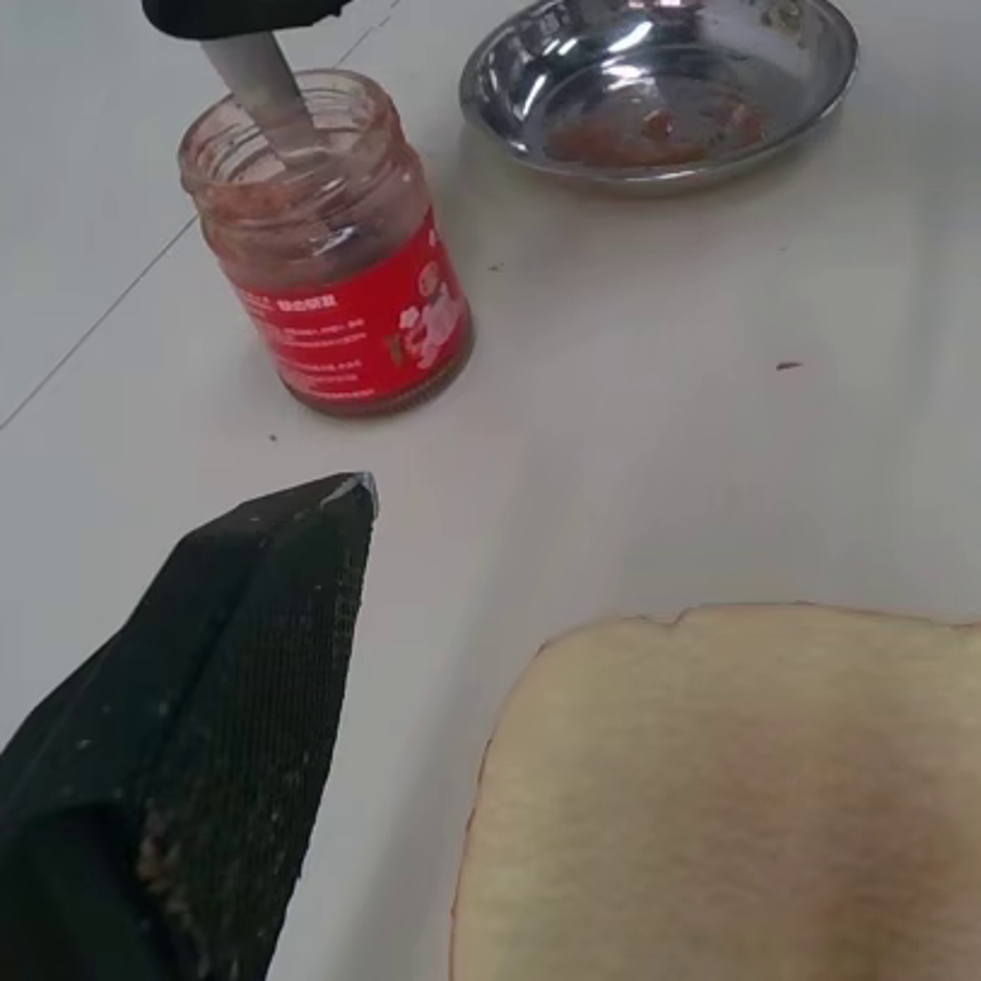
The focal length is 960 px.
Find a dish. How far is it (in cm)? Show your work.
Location: (656, 73)
Endpoints: (461, 79), (849, 79)
Size in the image = 849 - 461 = 388 px
Actual size: about 13.6 cm
Depth = focal length * actual size / size in the image = 960 * 13.6 / 388 = 33.6 cm
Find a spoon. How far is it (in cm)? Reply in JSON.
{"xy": [263, 83], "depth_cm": 21.5}
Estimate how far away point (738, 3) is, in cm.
36.3
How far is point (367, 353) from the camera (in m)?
0.24
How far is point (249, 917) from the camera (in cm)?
6.9
